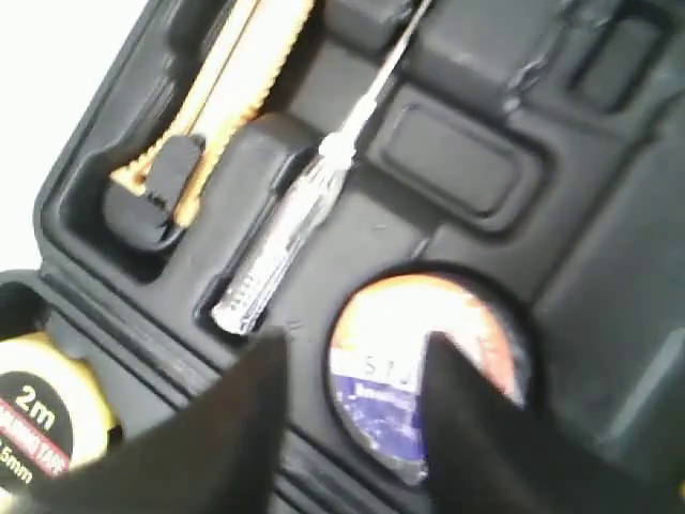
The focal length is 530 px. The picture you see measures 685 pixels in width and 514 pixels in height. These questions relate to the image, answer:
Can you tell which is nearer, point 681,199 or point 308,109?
point 681,199

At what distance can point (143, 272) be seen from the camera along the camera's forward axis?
17.7cm

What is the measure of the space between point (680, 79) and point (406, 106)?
7.5cm

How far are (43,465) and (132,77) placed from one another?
0.13 m

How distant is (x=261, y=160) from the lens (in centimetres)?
16.6

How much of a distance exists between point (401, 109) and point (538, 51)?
4.2cm

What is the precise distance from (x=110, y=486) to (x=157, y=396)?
0.376 ft

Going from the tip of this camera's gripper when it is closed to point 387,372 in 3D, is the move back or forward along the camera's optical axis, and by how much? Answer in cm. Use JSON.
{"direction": "forward", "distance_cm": 2.5}

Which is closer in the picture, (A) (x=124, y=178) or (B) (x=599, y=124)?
(B) (x=599, y=124)

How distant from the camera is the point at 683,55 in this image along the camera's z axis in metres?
0.14

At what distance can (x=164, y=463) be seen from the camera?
2.50 inches

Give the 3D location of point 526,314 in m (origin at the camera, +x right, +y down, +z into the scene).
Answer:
(0.052, 0.022, 0.150)

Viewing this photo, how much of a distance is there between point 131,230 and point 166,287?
28 millimetres

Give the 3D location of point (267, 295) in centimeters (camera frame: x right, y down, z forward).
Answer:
(-2.3, 1.8, 16.3)

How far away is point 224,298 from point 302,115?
2.57 inches

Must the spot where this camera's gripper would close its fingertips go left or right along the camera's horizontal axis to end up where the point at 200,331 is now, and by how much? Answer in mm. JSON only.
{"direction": "left", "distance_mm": 46}

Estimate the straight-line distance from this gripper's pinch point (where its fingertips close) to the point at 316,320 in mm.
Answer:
39

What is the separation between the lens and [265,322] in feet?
0.53

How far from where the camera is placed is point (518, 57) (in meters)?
0.15

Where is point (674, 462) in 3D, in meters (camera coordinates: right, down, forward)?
(0.090, 0.060, 0.143)

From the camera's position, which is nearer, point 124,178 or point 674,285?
point 674,285

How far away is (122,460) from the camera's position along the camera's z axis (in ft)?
0.21

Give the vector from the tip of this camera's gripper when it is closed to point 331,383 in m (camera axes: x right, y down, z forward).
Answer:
(-0.005, 0.009, 0.033)

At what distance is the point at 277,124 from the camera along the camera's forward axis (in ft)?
0.56

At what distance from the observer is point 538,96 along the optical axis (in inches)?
5.94
